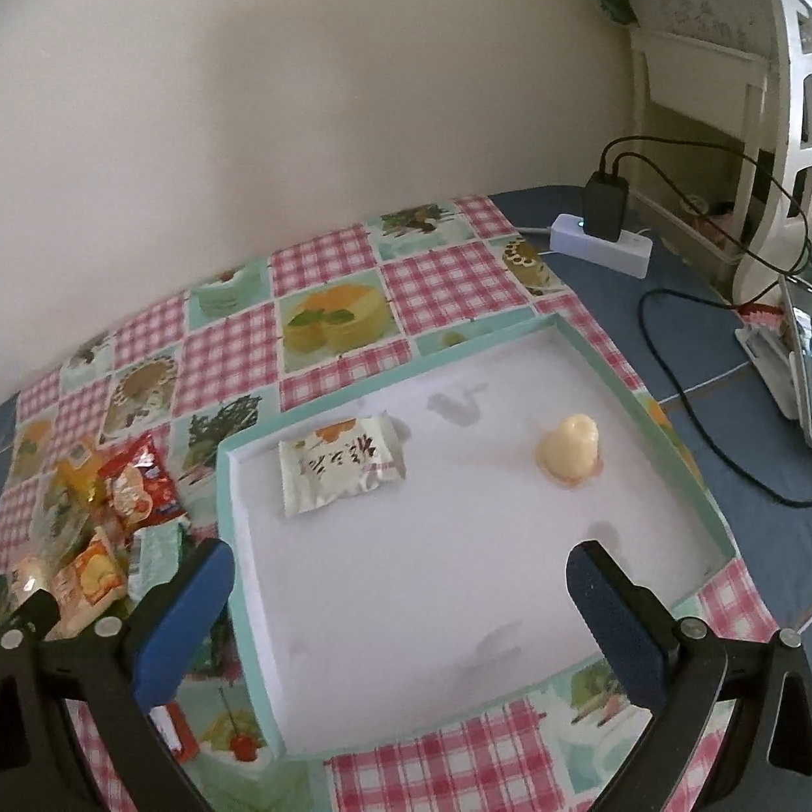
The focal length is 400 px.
Report the depth value at the white packet. (Unit: centimetres) about 26 cm
real length of the white packet? (Unit: centimetres) about 9 cm
Estimate the camera's range to the pale jelly cup. (Unit: centimetres) about 23 cm
Between the power strip @ (601, 244) and the white tray @ (638, 406), how far is it? (Unit: centimetres) about 21 cm
